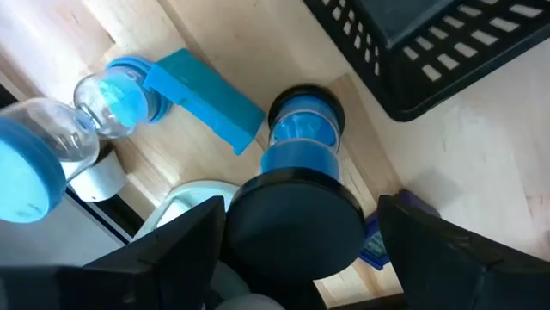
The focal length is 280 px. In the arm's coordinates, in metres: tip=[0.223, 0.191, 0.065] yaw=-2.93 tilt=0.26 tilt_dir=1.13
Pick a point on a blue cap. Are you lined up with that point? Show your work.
Blue cap: pixel (33, 184)
Spot straight below the gripper: (303, 206)
Gap right in the image ~ -0.092 m
Gap up in the image ~ 0.017 m
Image right, in the arm's axes = (cos(yaw), sin(yaw)) = (cos(-2.93), sin(-2.93)) = (-0.978, -0.210)
Image up, in the arm's axes = (-sin(yaw), cos(yaw)) = (0.210, -0.978)
Move = gap right * image right + gap up * image up = -0.092 * (-0.978, -0.210) + 0.017 * (0.210, -0.978) = (0.094, 0.003) m
Goal = tip + move = (0.223, 0.191) + (0.094, 0.003) = (0.317, 0.194) m
Length of the move = sqrt(0.094**2 + 0.003**2) = 0.094 m
Lined up (within 0.02 m)? 0.094 >= 0.02, so no
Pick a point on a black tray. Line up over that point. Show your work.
Black tray: pixel (417, 57)
Spot straight below the gripper: (303, 206)
Gap right in the image ~ 0.044 m
Gap up in the image ~ 0.047 m
Image right, in the arm's axes = (cos(yaw), sin(yaw)) = (cos(-2.93), sin(-2.93)) = (-0.978, -0.210)
Image up, in the arm's axes = (-sin(yaw), cos(yaw)) = (0.210, -0.978)
Move = gap right * image right + gap up * image up = 0.044 * (-0.978, -0.210) + 0.047 * (0.210, -0.978) = (-0.033, -0.055) m
Goal = tip + move = (0.223, 0.191) + (-0.033, -0.055) = (0.190, 0.136) m
Length of the move = sqrt((-0.033)**2 + (-0.055)**2) = 0.064 m
Already lined up (within 0.02 m)? 0.064 >= 0.02, so no
